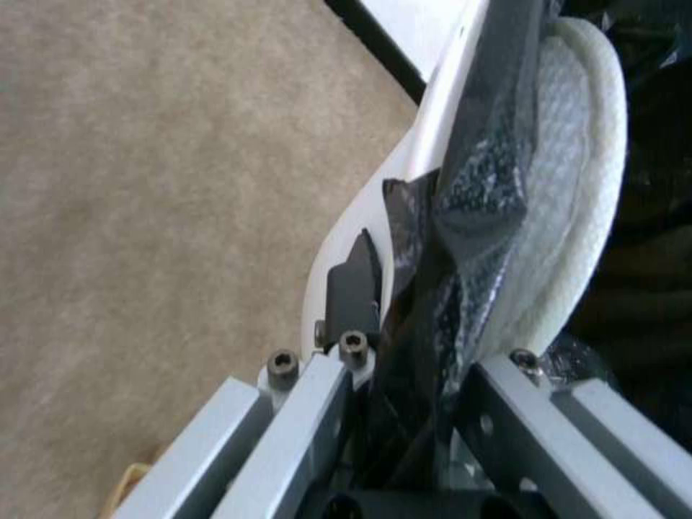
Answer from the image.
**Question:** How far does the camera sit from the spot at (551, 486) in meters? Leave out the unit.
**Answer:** 0.067

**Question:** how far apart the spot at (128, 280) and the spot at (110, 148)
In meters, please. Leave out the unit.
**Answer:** 0.122

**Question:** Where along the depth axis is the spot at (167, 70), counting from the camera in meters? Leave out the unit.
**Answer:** 0.484

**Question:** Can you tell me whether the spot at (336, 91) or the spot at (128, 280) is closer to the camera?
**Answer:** spot at (128, 280)

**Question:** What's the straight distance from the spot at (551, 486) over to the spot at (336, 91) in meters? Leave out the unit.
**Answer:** 0.701

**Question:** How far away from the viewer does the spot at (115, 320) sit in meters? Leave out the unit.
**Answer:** 0.392

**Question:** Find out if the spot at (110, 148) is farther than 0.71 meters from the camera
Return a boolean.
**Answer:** False

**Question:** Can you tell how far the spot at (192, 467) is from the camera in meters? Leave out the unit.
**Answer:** 0.064

